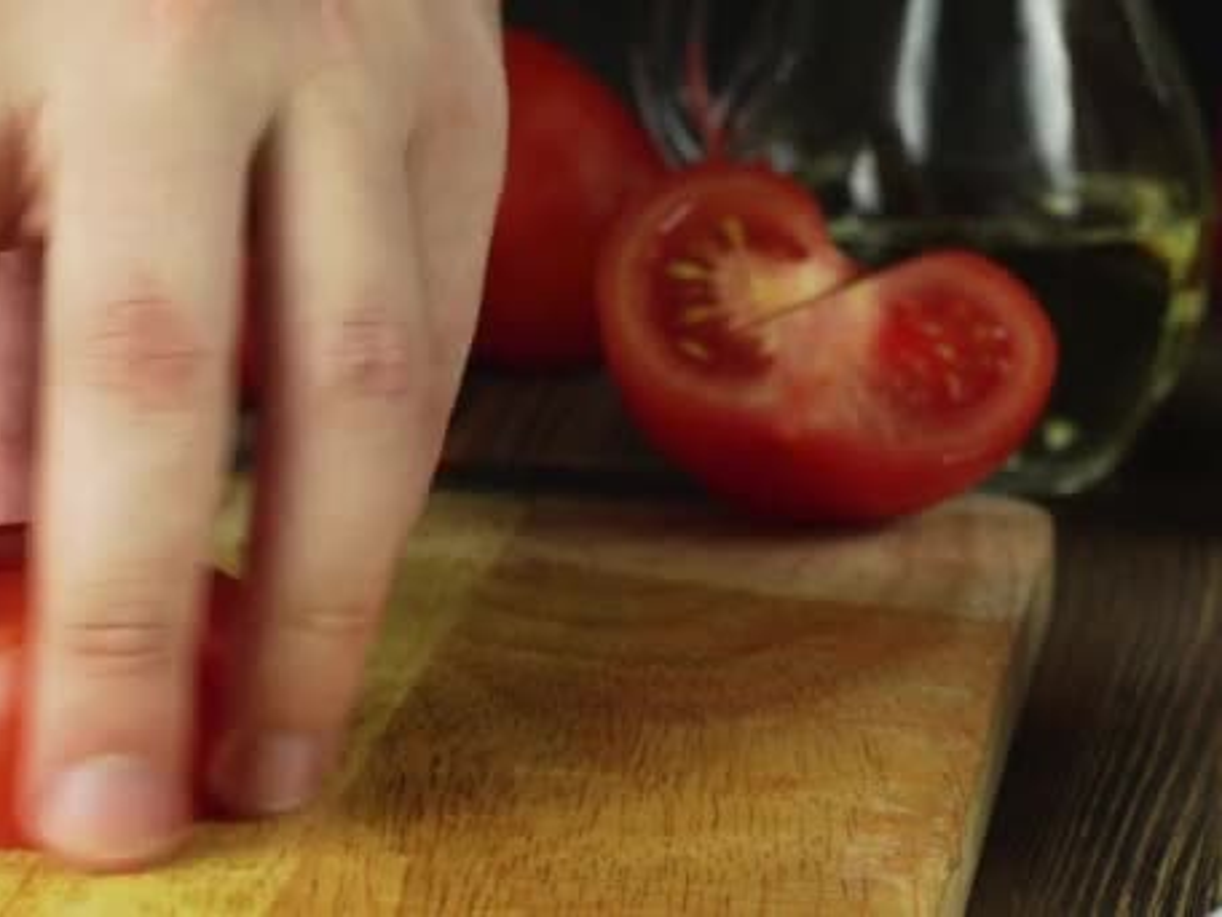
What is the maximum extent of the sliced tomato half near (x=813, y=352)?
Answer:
3 inches
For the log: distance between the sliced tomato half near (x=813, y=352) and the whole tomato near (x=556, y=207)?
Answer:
4 inches
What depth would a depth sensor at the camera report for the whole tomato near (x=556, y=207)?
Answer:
30 inches
